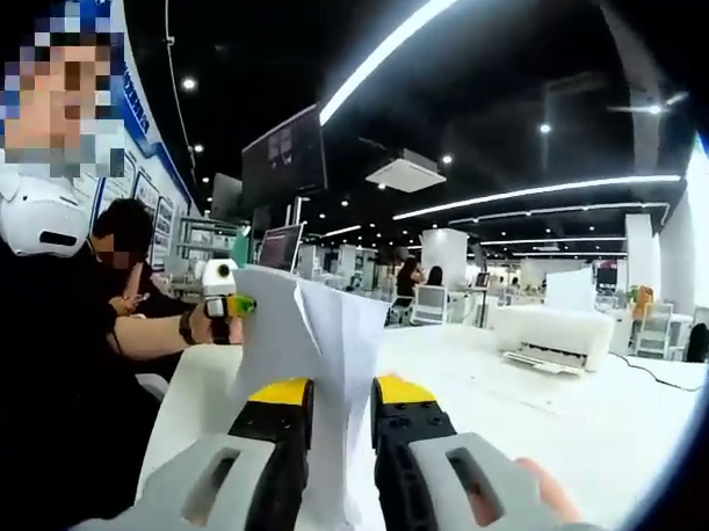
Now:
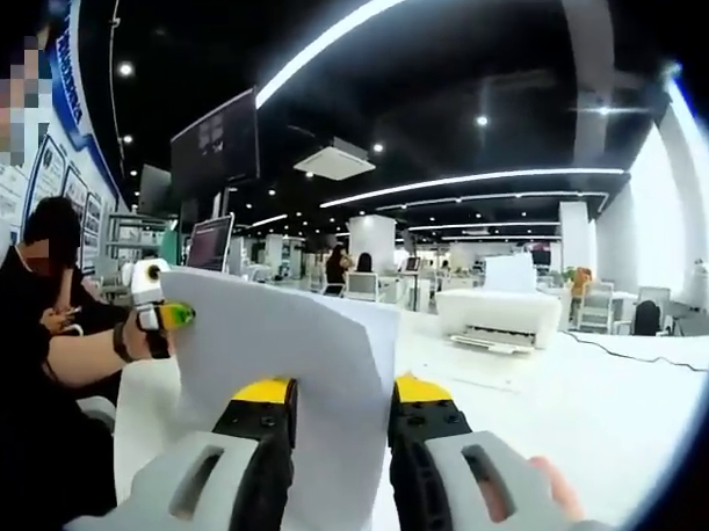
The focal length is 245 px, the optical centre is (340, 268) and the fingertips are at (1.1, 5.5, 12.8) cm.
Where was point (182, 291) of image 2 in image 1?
[246, 285]
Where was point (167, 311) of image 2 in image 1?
[233, 301]
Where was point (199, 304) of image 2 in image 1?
[259, 296]
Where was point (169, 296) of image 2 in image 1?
[237, 290]
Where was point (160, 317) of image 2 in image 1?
[226, 305]
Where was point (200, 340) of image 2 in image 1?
[259, 329]
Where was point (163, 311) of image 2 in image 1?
[229, 301]
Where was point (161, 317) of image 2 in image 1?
[227, 305]
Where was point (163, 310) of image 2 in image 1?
[229, 300]
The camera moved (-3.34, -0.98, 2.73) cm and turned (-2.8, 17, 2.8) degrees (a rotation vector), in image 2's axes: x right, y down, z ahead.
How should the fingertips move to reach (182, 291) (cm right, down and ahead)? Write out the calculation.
In image 1: (246, 285)
Lens distortion: too large to triangulate
Estimated depth ≈ 22.8 cm
Right of the camera ≈ -17.4 cm
Down from the camera ≈ 2.5 cm
Offset = (right, down, depth) - fingertips = (-17.4, 2.5, 22.8) - (1.1, 5.5, 12.8) = (-18.5, -3.0, 10.0) cm
Is that point where the fingertips would close? no
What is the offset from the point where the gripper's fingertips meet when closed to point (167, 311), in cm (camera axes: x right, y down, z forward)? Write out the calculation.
In image 1: (233, 301)
Lens distortion: too large to triangulate
Estimated depth ≈ 22.7 cm
Right of the camera ≈ -19.9 cm
Down from the camera ≈ 4.9 cm
Offset = (right, down, depth) - fingertips = (-19.9, 4.9, 22.7) - (1.1, 5.5, 12.8) = (-21.0, -0.6, 9.9) cm
Is that point where the fingertips would close? no
